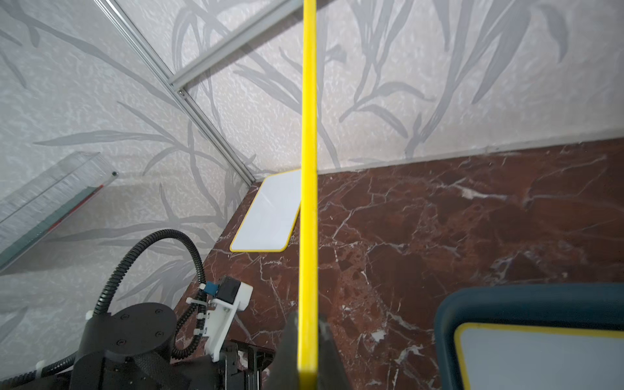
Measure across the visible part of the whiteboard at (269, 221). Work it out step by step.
Real span ~ 28.8 cm
Endpoints: (255, 251), (296, 170)
Span in pixels = sqrt((296 - 255)**2 + (251 - 170)**2) = 91 px
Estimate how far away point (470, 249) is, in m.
0.354
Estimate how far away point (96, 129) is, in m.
0.543
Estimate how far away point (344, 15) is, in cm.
41.2
